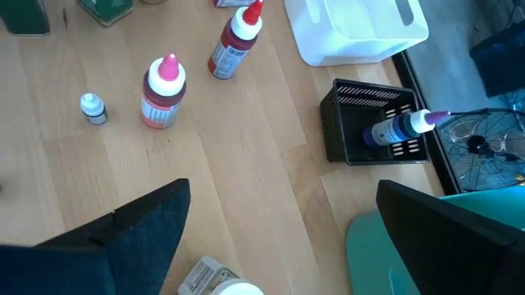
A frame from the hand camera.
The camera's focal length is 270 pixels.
- A person stands in front of the camera, facing it. Which of their hands, left or right, is nearer to the white bin at pixel column 361, row 29?
- Left
- If a spotlight crossed the photo starting at the left edge, would it light the white bin at pixel column 361, row 29 after or before lighting the centre?
- After
- Starting from the middle of the photo, should the arm slide left or right to touch the black bin at pixel column 354, row 129?
- Right
